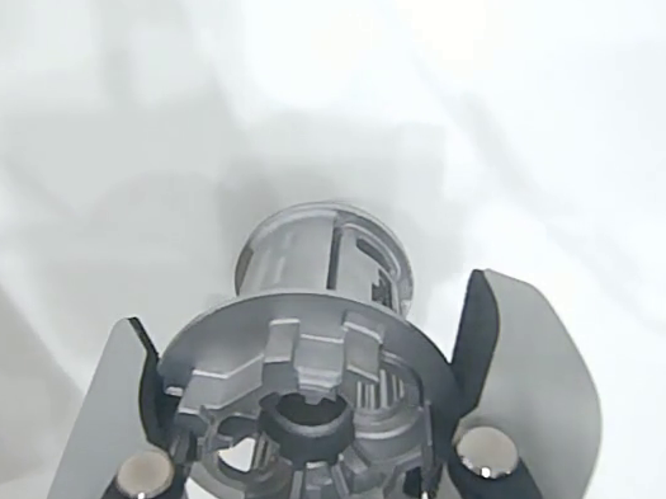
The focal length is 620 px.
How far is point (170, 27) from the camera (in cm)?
14.1
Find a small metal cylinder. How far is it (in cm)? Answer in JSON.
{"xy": [303, 263], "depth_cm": 12.9}
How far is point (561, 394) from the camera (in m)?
0.093
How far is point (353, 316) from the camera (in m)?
0.103
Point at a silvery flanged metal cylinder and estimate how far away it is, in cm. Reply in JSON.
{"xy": [308, 389], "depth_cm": 9.9}
